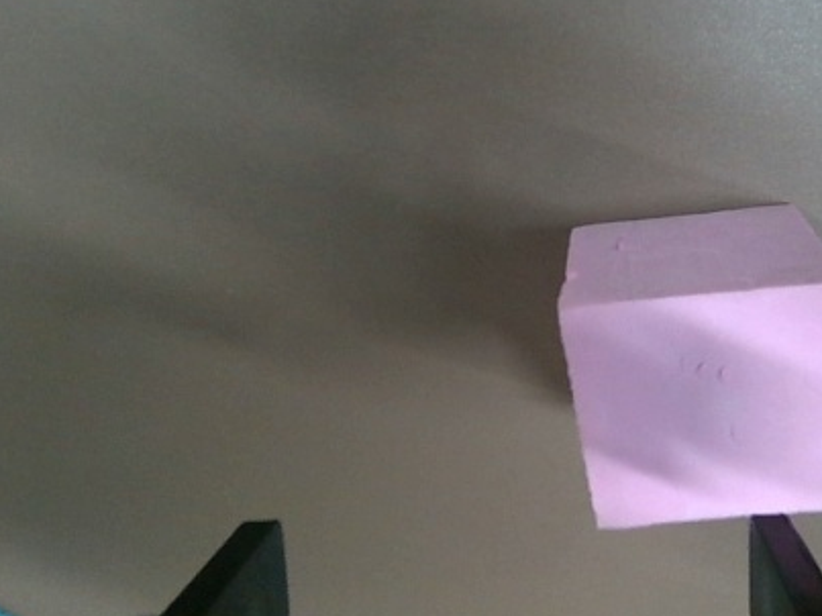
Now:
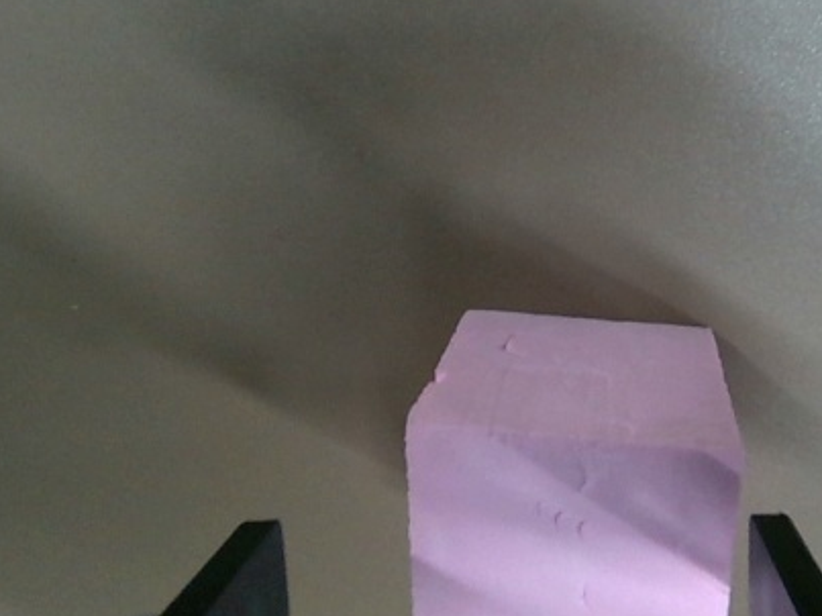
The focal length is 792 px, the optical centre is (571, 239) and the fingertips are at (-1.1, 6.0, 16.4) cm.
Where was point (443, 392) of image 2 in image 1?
[580, 285]
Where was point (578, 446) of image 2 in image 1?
[707, 303]
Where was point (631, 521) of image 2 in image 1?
[763, 359]
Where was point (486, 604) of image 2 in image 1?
[649, 457]
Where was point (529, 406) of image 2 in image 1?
[656, 282]
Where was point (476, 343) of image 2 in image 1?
[592, 248]
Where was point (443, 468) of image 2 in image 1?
[595, 343]
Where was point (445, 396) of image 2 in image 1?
[583, 287]
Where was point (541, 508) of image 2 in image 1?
[684, 363]
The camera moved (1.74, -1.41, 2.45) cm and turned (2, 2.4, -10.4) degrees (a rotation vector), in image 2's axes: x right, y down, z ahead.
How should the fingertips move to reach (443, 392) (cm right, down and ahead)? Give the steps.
In image 1: (580, 285)
Lens distortion: small
Without the rotation = (580, 285) rotated by (-2, -2.4, 10.4) degrees = (536, 311)
Shift in x = 536 − 443 = 93 px
Pixels from centre = 536 − 571 = -35 px
Depth = (focal length × move right − pixels from centre × move ahead) / shift = (792 × 1.74 − (-35) × 2.45) / 93 = (1378.08 − (-85.75)) / 93 = 1463.83 / 93 = 15.7 cm
Right of the camera = (x − centre x) × depth / focal length = (443 − 571) × 15.7 / 792 = -2.5 cm
Down from the camera = (y − centre y) × depth / focal length = (392 − 239) × 15.7 / 792 = 3.0 cm
From the fingertips = (right, down, depth) − fingertips = (-2.5, 3.0, 15.7) − (-1.1, 6.0, 16.4) = (-1.4, -3.0, -0.7) cm
Would the fingertips close on that exact spot? no
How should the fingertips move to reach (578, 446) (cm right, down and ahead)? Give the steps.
In image 1: (707, 303)
Lens distortion: small
Without the rotation = (707, 303) rotated by (-2, -2.4, 10.4) degrees = (657, 351)
Shift in y = 351 − 446 = -95 px
Pixels from centre = 351 − 239 = 112 px
Depth = (focal length × move down − pixels from centre × move ahead) / shift = (792 × (-1.41) − 112 × 2.45) / (-95) = (-1116.72 − 274.4) / (-95) = -1391.12 / (-95) = 14.6 cm
Right of the camera = (x − centre x) × depth / focal length = (578 − 571) × 14.6 / 792 = 0.1 cm
Down from the camera = (y − centre y) × depth / focal length = (446 − 239) × 14.6 / 792 = 3.8 cm
From the fingertips = (right, down, depth) − fingertips = (0.1, 3.8, 14.6) − (-1.1, 6.0, 16.4) = (1.2, -2.2, -1.8) cm
Would the fingertips close on that exact spot? no
